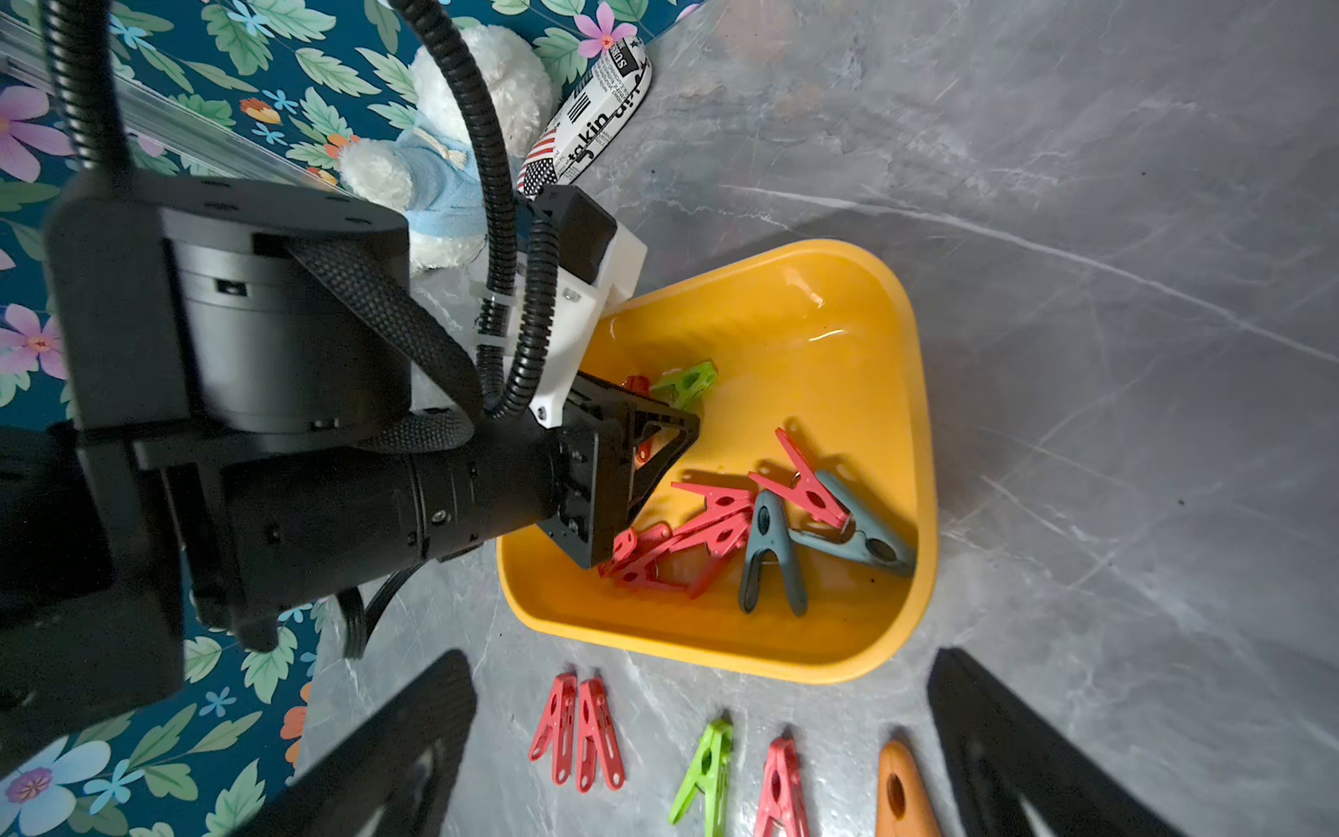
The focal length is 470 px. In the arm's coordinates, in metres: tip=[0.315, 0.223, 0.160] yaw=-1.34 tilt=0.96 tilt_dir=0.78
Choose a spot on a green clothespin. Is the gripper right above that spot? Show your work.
Green clothespin: at (708, 771)
Where the gripper would land: (854, 629)
Offset right in the picture ≈ -0.092 m
Offset up in the picture ≈ -0.071 m
Picture right, in the arm's axes = (cos(yaw), sin(yaw)) = (cos(-1.34), sin(-1.34)) = (0.229, -0.973)
Picture up, in the arm's axes = (-sin(yaw), cos(yaw)) = (0.973, 0.229)
Move = offset right · picture right + offset up · picture up = -0.092 · (0.229, -0.973) + (-0.071) · (0.973, 0.229) = (-0.090, 0.073) m
Target = tip + move = (0.315, 0.223) + (-0.090, 0.073) = (0.225, 0.296) m
Length of the move = √((-0.090)² + 0.073²) = 0.116 m
Lined up (within 0.02 m)? 0.116 ≥ 0.02, so no
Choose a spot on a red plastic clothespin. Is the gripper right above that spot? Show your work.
Red plastic clothespin: at (597, 739)
Where the gripper would land: (854, 629)
Offset right in the picture ≈ -0.170 m
Offset up in the picture ≈ -0.071 m
Picture right, in the arm's axes = (cos(yaw), sin(yaw)) = (cos(-1.34), sin(-1.34)) = (0.229, -0.973)
Picture up, in the arm's axes = (-sin(yaw), cos(yaw)) = (0.973, 0.229)
Move = offset right · picture right + offset up · picture up = -0.170 · (0.229, -0.973) + (-0.071) · (0.973, 0.229) = (-0.108, 0.149) m
Target = tip + move = (0.315, 0.223) + (-0.108, 0.149) = (0.207, 0.372) m
Length of the move = √((-0.108)² + 0.149²) = 0.184 m
Lined up (within 0.02 m)? 0.184 ≥ 0.02, so no
